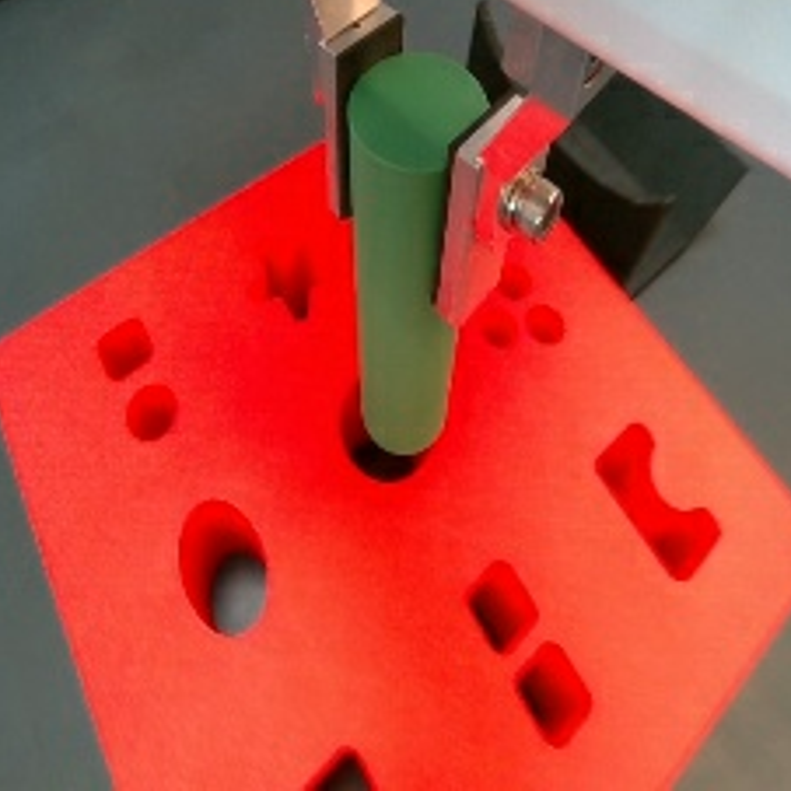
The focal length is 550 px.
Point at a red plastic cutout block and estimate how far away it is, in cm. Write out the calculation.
Pixel: (239, 435)
Endpoints: (91, 710), (674, 354)
Apparent size = sqrt((674 - 91)**2 + (710 - 354)**2) = 683 px
Physical size ~ 22.8 cm
Depth = focal length * physical size / apparent size = 550 * 22.8 / 683 = 18.4 cm
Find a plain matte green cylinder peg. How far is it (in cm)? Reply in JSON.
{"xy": [404, 117], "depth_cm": 12.2}
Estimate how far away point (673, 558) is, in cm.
20.7
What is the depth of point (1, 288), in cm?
27.6
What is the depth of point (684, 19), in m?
0.064
